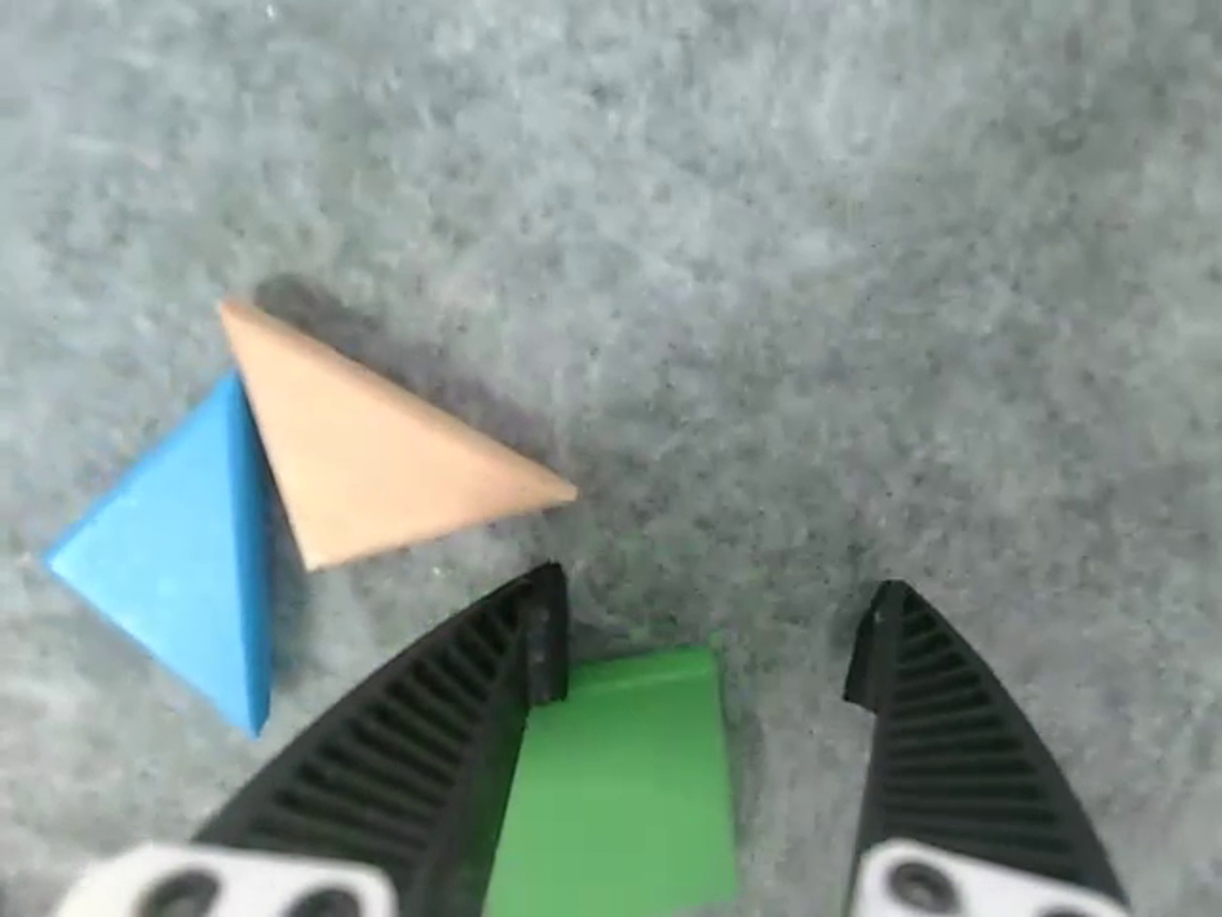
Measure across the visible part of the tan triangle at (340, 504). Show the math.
True span ≈ 2.5 cm
Edges: (305, 567), (404, 391)
Apparent span = √((404 − 305)² + (567 − 391)²) = 202 px
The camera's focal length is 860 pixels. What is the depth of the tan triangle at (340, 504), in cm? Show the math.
Depth = focal length × true span ÷ apparent span = 860 × 2.5 ÷ 202 = 10.6 cm
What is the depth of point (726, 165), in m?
0.109
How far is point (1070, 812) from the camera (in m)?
0.082
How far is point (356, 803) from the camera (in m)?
0.085
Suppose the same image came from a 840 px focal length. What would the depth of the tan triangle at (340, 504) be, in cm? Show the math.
Depth = focal length × true span ÷ apparent span = 840 × 2.5 ÷ 202 = 10.4 cm
